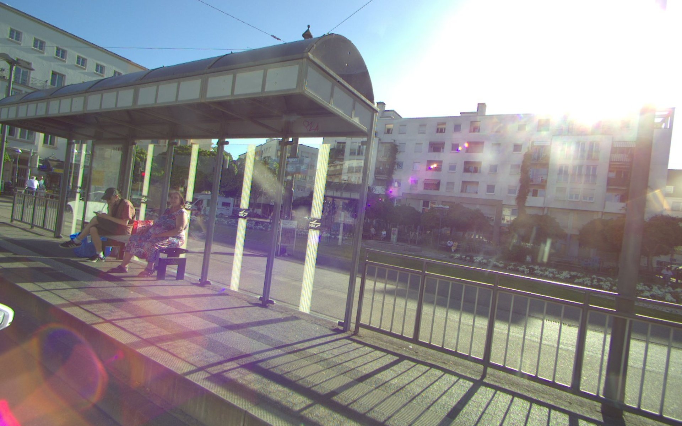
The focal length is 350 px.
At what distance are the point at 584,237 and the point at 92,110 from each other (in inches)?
1748

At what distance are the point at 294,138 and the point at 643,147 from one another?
11.9 ft

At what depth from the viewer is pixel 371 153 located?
4.09 metres

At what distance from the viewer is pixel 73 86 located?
5582mm

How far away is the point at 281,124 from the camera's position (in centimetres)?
489

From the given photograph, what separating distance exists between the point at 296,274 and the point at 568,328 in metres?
6.01

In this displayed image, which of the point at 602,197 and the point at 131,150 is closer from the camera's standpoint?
the point at 131,150

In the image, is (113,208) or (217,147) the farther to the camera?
(113,208)

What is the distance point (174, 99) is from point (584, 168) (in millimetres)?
50513

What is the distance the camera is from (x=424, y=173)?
5396 cm

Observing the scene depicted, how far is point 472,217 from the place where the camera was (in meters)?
37.2

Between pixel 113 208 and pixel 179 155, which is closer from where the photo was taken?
pixel 113 208

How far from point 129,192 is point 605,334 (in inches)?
387

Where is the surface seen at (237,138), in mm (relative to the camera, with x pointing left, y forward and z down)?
(1580, 5245, -1208)

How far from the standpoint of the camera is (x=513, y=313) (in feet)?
26.8

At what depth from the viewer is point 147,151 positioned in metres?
6.39

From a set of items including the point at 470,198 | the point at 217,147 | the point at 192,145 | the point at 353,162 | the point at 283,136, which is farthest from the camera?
the point at 353,162

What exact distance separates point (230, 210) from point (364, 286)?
40050 mm

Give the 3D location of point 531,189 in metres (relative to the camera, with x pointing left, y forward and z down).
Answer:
(-25.76, 47.78, -4.41)

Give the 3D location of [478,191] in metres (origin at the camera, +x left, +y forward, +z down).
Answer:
(-19.32, 49.75, -4.18)

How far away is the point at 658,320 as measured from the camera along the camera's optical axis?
266 cm

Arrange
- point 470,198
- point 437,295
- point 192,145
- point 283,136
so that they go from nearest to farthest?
point 283,136, point 192,145, point 437,295, point 470,198

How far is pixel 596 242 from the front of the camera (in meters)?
36.8
